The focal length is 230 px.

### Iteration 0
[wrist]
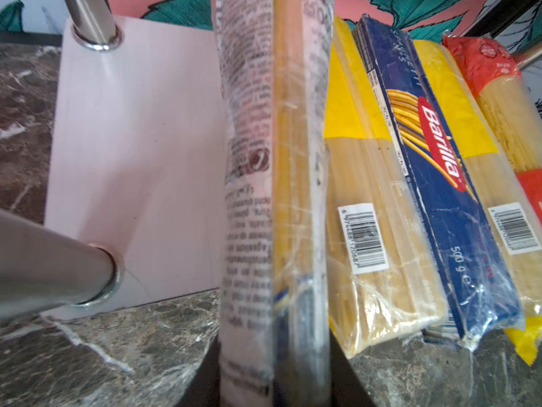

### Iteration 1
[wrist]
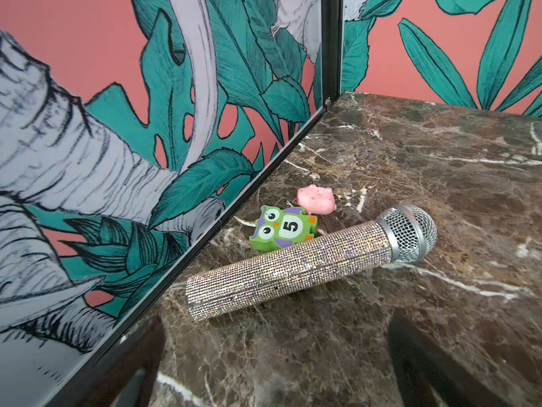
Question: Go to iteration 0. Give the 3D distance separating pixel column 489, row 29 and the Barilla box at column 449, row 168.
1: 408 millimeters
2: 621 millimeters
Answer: 1

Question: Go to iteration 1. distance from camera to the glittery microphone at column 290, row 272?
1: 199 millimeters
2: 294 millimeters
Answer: 1

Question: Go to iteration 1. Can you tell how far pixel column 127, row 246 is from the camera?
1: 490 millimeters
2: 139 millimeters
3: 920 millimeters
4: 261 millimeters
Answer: 4

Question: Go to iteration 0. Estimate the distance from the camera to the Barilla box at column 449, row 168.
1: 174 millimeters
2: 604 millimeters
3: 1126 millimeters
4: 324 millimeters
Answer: 1

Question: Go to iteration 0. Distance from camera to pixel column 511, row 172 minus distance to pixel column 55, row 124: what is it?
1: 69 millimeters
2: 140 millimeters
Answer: 1

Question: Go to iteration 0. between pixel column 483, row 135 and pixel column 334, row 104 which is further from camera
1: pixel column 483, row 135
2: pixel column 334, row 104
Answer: 1

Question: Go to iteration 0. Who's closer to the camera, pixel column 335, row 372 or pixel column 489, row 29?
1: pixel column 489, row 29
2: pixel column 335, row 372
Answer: 2

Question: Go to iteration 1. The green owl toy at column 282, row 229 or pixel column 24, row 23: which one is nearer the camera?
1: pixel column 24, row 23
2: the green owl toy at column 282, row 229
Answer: 1

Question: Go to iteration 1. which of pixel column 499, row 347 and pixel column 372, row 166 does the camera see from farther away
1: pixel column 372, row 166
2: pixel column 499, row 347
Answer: 1

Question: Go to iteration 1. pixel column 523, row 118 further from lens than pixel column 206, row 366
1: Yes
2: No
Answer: 1

